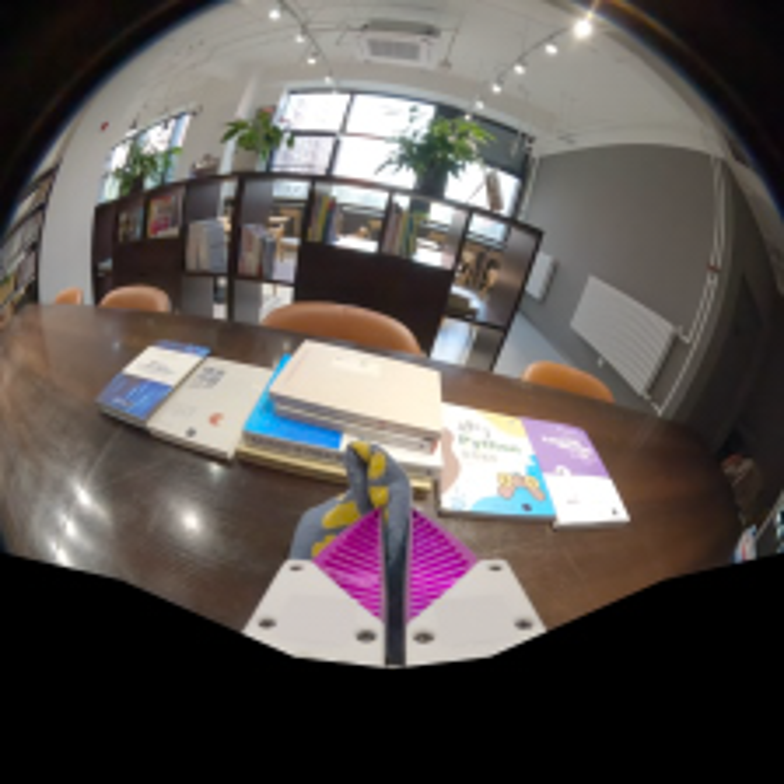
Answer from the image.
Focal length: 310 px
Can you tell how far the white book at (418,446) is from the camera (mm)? 387
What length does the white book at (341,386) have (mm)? 216
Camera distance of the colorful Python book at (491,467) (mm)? 452
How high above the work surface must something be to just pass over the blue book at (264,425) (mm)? 54
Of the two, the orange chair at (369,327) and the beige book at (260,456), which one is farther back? orange chair
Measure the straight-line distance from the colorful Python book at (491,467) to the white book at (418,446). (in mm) 146
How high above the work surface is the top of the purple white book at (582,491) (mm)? 18
